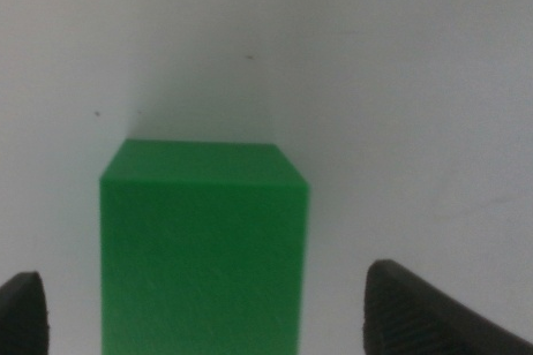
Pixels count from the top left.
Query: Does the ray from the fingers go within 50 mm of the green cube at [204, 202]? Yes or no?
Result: yes
